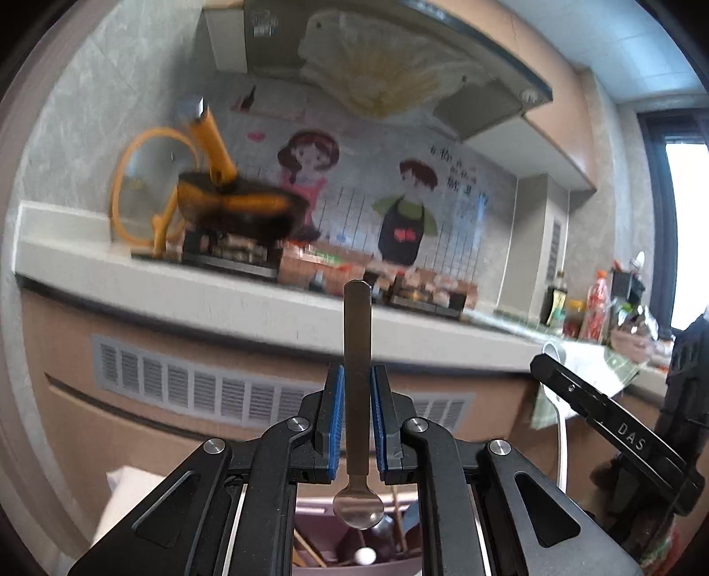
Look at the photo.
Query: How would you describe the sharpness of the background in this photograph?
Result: Somewhat soft and blurry
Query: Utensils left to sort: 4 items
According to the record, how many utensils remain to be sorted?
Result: 4 items
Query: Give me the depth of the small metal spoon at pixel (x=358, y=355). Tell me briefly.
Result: 10.5 cm.
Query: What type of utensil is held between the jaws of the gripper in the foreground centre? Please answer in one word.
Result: Spoon
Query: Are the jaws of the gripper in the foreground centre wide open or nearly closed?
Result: Nearly closed
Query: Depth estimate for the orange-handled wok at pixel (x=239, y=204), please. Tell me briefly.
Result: 41.1 cm or so.
